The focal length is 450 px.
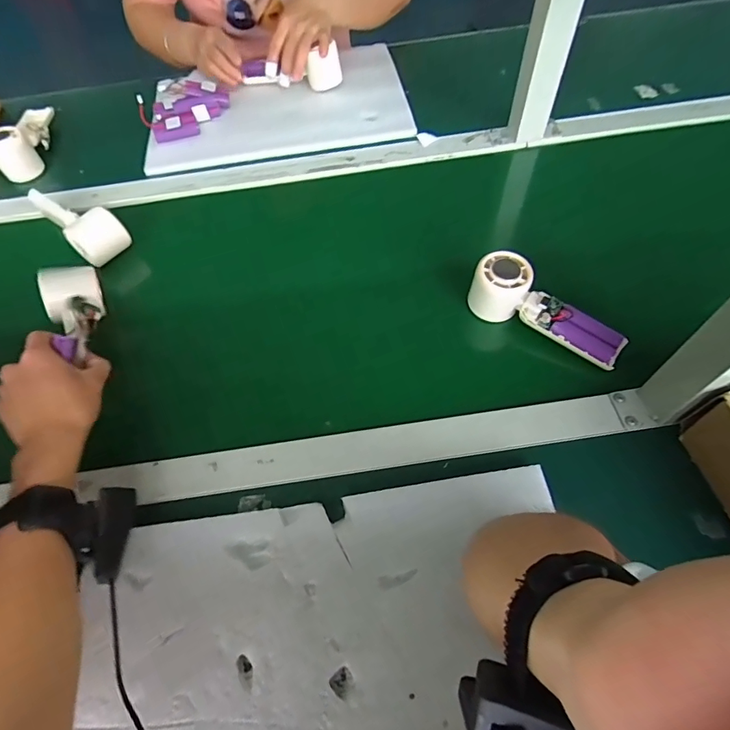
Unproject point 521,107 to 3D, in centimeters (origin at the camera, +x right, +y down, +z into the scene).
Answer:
(20.9, -34.4, 62.1)

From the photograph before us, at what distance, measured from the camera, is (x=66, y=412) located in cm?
36.9

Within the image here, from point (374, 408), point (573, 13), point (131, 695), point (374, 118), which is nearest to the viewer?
point (131, 695)

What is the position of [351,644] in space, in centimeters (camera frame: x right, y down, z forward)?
(-1.0, 21.3, 33.0)

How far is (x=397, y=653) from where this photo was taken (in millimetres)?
325

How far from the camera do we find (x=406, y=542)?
373mm

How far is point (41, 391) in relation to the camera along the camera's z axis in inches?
14.50

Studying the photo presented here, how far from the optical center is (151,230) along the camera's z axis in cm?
60.9

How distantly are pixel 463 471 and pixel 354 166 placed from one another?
0.47 meters

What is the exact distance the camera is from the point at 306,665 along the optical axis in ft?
1.06

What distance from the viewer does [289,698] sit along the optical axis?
1.027 feet

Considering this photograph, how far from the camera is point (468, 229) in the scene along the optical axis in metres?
0.74

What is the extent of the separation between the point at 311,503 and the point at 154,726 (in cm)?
19.0

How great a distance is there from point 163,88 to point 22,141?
0.22m

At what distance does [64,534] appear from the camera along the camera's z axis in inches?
12.66

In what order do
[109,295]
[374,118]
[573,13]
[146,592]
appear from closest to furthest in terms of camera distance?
1. [146,592]
2. [573,13]
3. [109,295]
4. [374,118]

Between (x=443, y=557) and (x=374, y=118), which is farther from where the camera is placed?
(x=374, y=118)

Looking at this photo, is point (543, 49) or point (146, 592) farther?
point (543, 49)

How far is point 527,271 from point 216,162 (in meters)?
0.49

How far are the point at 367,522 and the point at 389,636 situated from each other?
8.7 cm

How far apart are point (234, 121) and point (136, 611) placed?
68.8 cm

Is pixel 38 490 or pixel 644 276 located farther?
pixel 644 276

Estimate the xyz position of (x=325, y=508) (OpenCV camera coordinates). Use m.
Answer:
(-0.035, 0.127, 0.388)
